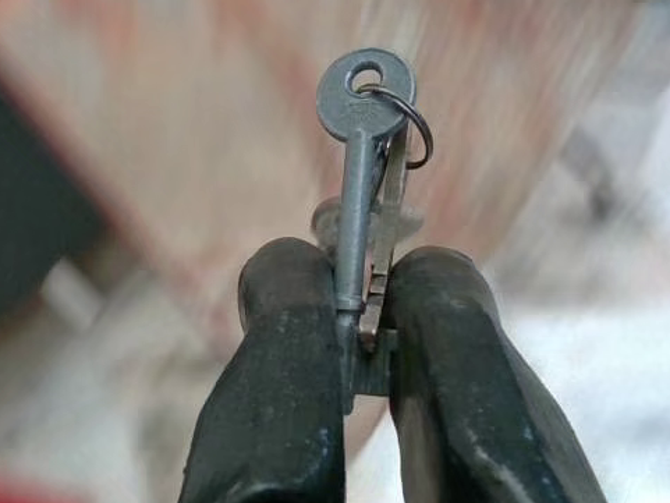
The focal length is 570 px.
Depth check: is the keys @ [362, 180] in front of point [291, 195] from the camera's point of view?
Yes.
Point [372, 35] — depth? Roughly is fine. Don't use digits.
Sixteen inches.
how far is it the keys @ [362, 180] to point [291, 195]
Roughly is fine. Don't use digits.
Twelve inches.
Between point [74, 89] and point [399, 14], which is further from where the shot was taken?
Point [399, 14].
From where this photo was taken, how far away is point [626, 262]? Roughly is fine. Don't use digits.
Thirty-seven inches.
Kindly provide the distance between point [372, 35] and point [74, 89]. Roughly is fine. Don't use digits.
Nine inches.
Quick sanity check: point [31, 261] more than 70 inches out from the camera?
No.
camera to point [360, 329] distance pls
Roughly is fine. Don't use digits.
Three inches.
